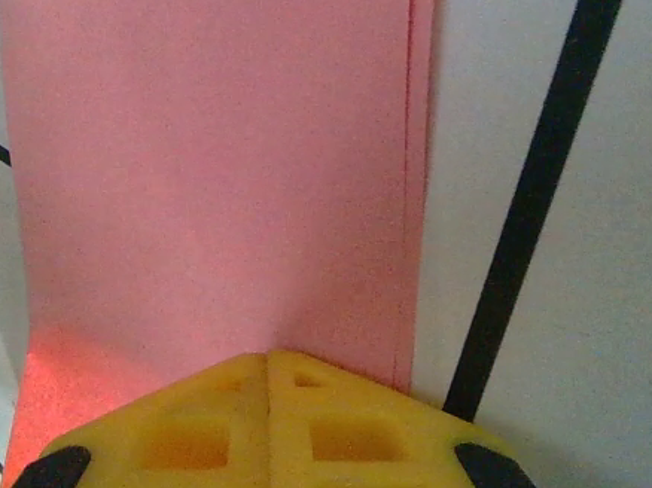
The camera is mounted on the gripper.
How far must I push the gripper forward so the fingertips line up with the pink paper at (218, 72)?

Around 22 mm to go.

